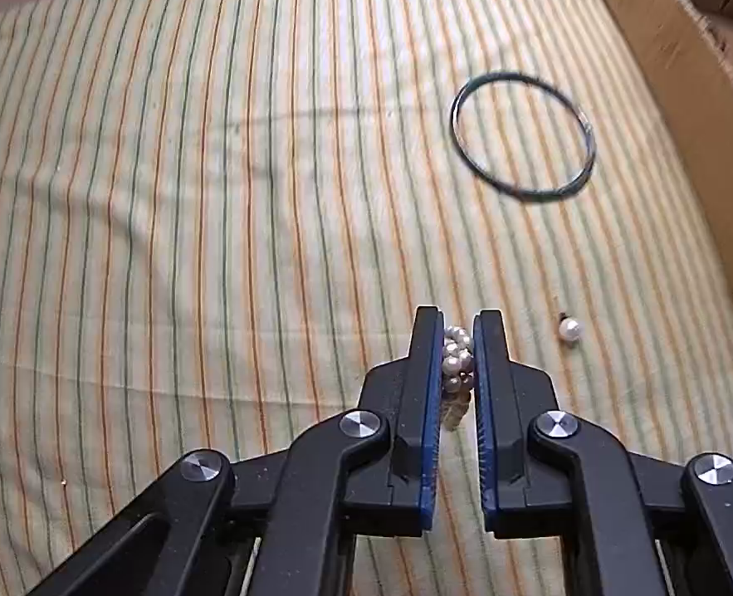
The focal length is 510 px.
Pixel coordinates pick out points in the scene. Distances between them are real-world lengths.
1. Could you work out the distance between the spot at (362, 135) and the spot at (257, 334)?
9.1 centimeters
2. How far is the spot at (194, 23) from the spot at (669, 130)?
25.1 centimeters
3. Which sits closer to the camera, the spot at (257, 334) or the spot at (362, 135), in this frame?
the spot at (257, 334)
